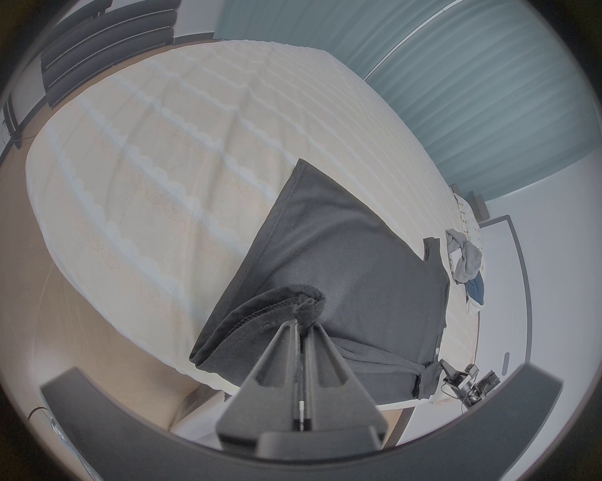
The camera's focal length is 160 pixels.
Input: Which object lies further away from the lens, pixel 436,320 or pixel 161,167?
Output: Pixel 436,320.
Input: depth of pixel 189,345
Measure in meters.
Output: 0.119 metres.
Input: what's the real distance pixel 205,267 to pixel 161,167
Measure in meters.
Output: 0.128 metres.
